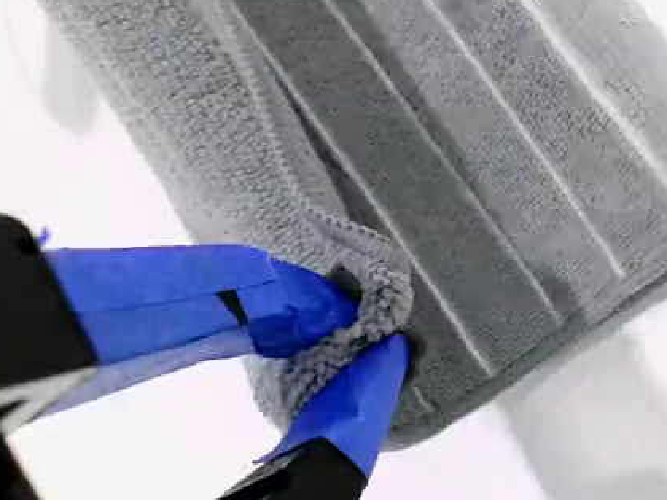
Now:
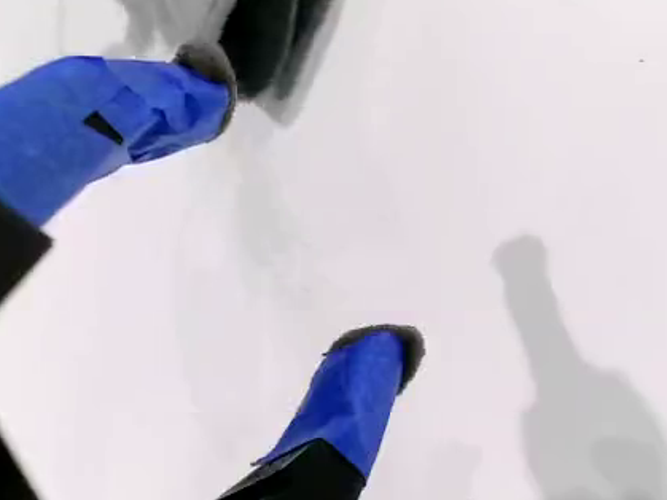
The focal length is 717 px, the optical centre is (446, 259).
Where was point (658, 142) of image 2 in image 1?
out of view
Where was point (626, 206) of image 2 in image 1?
out of view
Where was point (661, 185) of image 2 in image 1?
out of view
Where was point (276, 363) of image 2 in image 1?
out of view
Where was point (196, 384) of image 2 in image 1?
out of view
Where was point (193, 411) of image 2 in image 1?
out of view
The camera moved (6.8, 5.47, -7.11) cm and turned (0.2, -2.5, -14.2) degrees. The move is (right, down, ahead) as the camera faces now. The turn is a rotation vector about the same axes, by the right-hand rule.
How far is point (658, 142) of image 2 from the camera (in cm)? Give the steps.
In image 1: out of view, so can't triangulate
Depth ≈ 20.7 cm
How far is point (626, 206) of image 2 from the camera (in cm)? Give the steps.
In image 1: out of view, so can't triangulate
Depth ≈ 21.5 cm
